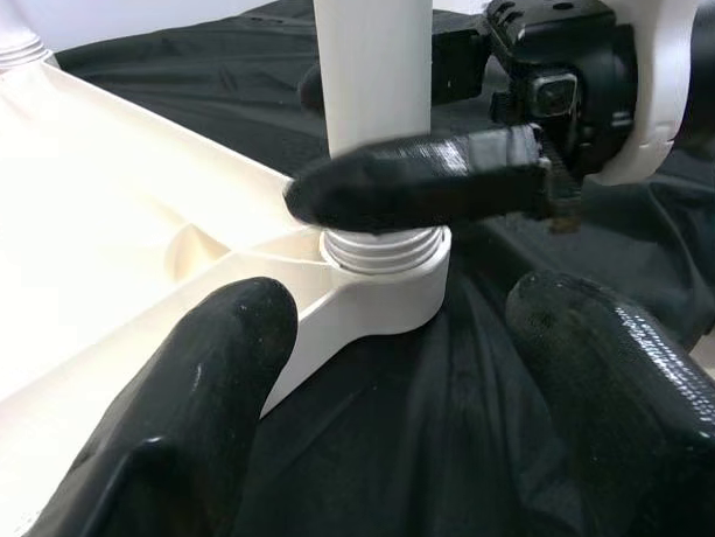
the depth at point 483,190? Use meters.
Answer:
Roughly 0.116 m from the viewpoint.
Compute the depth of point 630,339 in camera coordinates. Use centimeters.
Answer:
The camera is 6.6 cm from point 630,339.
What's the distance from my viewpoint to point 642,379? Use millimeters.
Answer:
61 mm.
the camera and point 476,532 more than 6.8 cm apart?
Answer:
yes
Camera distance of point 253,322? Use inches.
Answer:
Roughly 3.2 in.
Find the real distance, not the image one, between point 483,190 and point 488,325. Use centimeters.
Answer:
It's about 10.4 cm.
